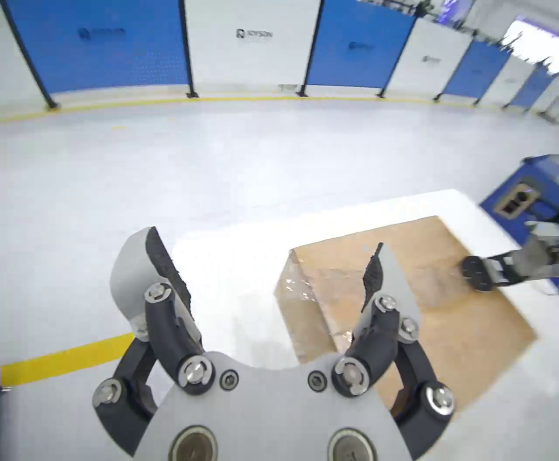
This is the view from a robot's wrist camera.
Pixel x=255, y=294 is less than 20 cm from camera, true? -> no
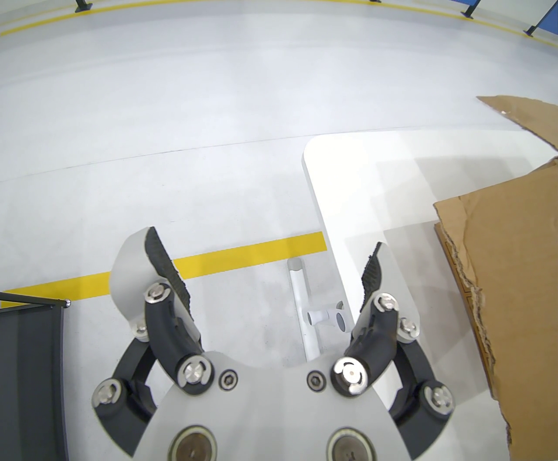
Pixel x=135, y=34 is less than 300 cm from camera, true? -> yes
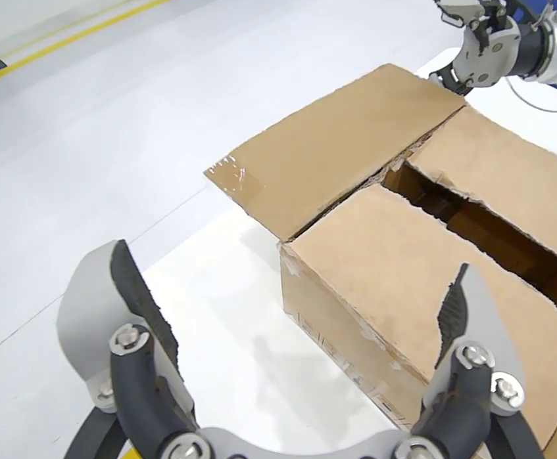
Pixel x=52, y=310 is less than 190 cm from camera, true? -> yes
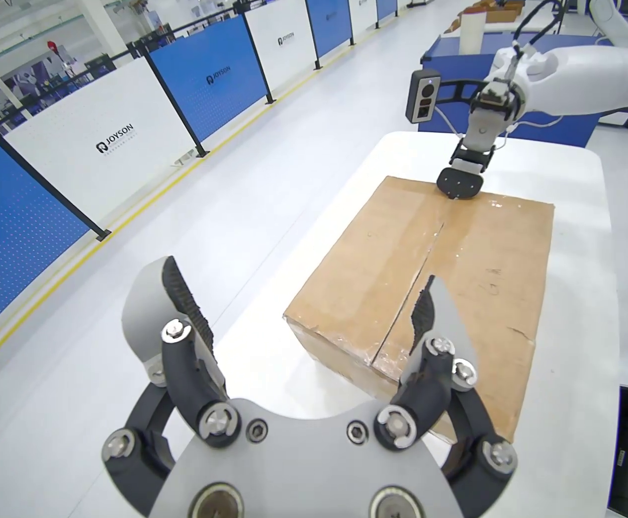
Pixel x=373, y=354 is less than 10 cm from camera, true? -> no
